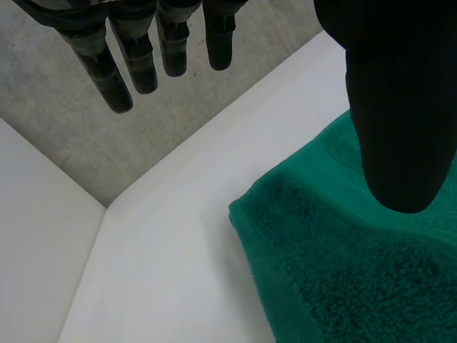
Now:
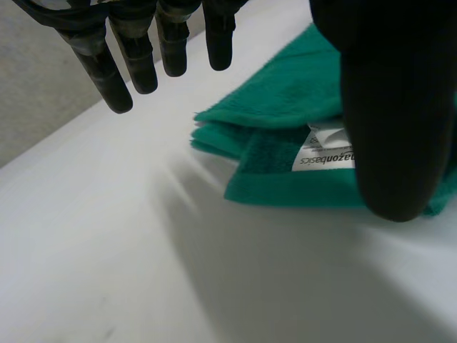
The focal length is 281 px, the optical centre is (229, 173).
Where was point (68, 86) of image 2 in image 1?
[196, 97]
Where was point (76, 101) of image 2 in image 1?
[203, 111]
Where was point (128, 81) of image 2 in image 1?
[251, 87]
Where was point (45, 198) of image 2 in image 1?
[207, 202]
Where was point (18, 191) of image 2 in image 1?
[168, 197]
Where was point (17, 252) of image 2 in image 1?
[200, 257]
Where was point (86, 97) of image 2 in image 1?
[211, 107]
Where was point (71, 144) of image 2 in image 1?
[212, 150]
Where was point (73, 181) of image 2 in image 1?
[238, 184]
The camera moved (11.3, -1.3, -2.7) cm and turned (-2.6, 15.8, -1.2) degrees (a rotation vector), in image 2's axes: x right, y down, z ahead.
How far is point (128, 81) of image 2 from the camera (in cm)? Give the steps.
Match in image 1: (251, 87)
Lens distortion: small
With the camera's turn undone = (251, 87) rotated by (2.6, -15.8, 1.2) degrees = (174, 71)
Shift in x = 174 - 128 = 46 px
Pixels from centre = 174 - 229 = -55 px
Depth = (focal length × move right - pixels from centre × move ahead) / shift = (281 × 11.3 - (-55) × (-2.7)) / 46 = (3175.3 - 148.5) / 46 = 3026.8 / 46 = 65.8 cm
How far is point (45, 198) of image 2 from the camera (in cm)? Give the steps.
Match in image 1: (207, 202)
Lens distortion: small
With the camera's turn undone = (207, 202) rotated by (2.6, -15.8, 1.2) degrees = (125, 189)
Shift in x = 125 - 45 = 80 px
Pixels from centre = 125 - 229 = -104 px
Depth = (focal length × move right - pixels from centre × move ahead) / shift = (281 × 11.3 - (-104) × (-2.7)) / 80 = (3175.3 - 280.8) / 80 = 2894.5 / 80 = 36.2 cm
